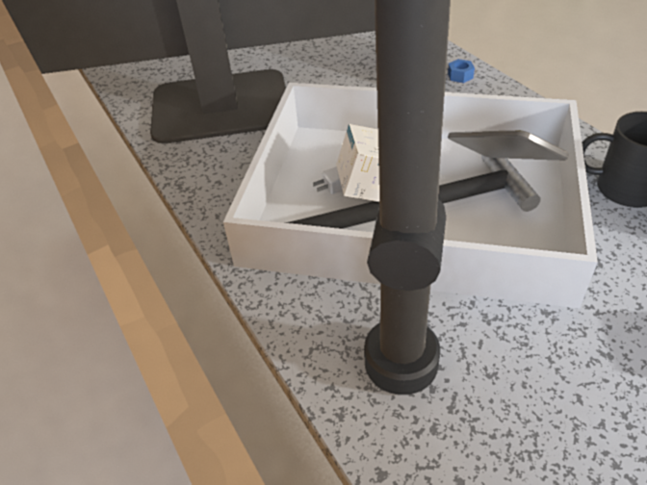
Going straight from the nut near (460, 70) to pixel (410, 194) covers 62.7 centimeters.
Given the mug near (636, 164) and the nut near (460, 70), the farther one from the lens is the nut.
The depth of the monitor near (186, 33) is 87.1 centimeters.
